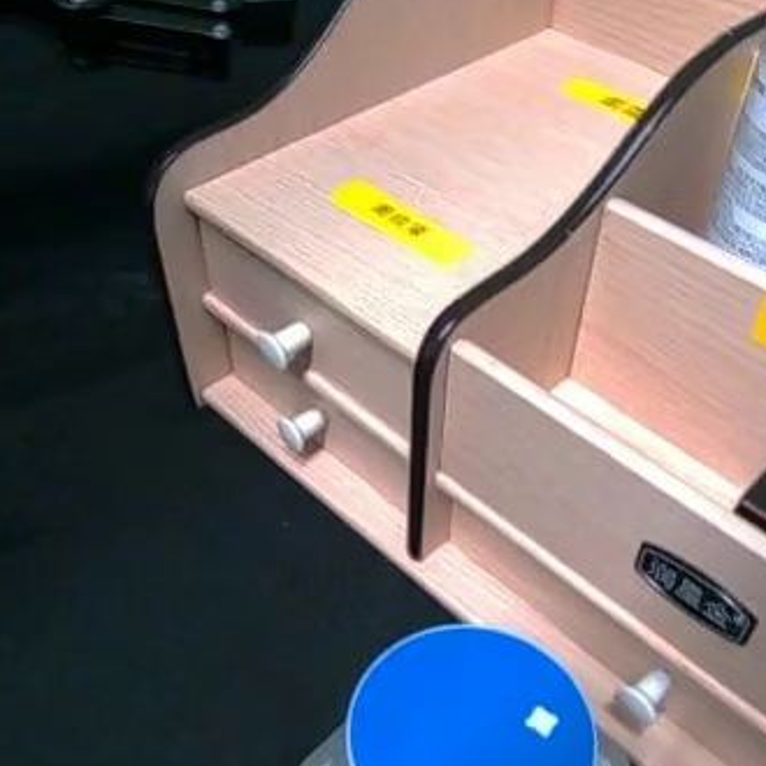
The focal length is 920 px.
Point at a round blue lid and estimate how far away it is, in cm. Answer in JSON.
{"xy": [472, 741], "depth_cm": 19.5}
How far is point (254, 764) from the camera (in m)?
0.249
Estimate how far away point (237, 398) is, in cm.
32.9
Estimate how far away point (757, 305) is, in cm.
21.5
